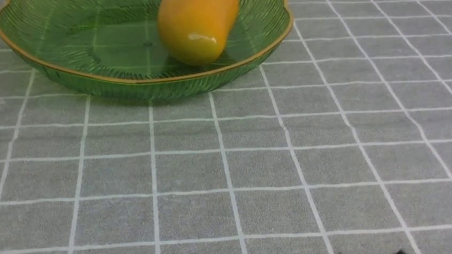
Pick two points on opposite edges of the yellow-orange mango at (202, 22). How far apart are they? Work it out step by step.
True span ~ 6.3 cm
Edges: (157, 22), (234, 22)
Span in the image = 234 - 157 = 77 px
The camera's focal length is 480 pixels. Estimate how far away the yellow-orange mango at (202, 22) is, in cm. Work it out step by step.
Distance from the camera = focal length * true span / span in the image = 480 * 6.3 / 77 = 39.3 cm
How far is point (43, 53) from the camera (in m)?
0.415
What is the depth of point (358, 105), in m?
0.368
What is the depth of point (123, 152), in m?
0.327
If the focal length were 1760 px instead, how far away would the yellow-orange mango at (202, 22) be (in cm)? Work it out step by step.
Distance from the camera = focal length * true span / span in the image = 1760 * 6.3 / 77 = 144.0 cm
